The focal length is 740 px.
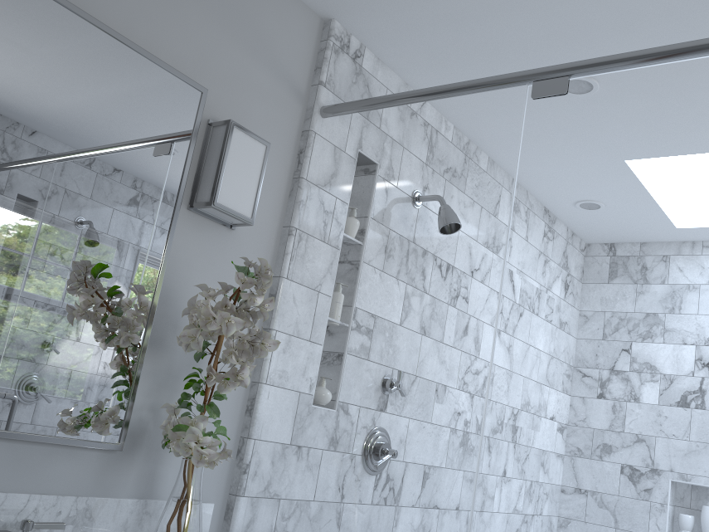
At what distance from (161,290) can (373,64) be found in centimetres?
118

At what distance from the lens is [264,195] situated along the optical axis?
2233 millimetres

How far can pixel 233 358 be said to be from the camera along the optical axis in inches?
68.2

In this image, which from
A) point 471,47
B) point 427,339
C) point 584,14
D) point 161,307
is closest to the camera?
point 161,307

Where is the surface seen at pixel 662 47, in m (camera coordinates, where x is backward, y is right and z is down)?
(-1.74, 0.73, -0.52)

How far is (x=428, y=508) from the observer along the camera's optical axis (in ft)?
15.8

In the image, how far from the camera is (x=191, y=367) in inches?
79.1

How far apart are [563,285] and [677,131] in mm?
1568

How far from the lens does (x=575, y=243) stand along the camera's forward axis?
265 inches

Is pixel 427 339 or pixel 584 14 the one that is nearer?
pixel 584 14

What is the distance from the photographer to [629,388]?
19.1 feet

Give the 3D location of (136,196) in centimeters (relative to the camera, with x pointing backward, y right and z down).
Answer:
(-184, -54, -17)

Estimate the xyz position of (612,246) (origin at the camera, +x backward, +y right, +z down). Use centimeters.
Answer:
(-668, 235, -17)

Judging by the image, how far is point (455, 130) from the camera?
664cm

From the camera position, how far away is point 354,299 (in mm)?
5654

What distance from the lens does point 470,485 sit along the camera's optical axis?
5.05m

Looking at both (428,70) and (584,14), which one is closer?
(584,14)

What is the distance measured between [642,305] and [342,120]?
3.05 meters

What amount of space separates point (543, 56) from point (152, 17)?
4.15 feet

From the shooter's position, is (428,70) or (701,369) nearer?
(428,70)

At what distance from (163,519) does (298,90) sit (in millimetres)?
1342

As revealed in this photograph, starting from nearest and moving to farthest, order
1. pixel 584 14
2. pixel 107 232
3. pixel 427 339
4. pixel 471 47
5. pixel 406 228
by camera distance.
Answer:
pixel 107 232
pixel 584 14
pixel 471 47
pixel 427 339
pixel 406 228

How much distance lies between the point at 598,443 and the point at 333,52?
4.32 m
